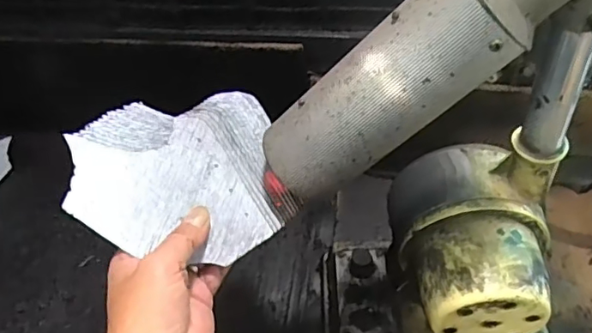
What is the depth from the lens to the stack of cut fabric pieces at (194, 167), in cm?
38.4
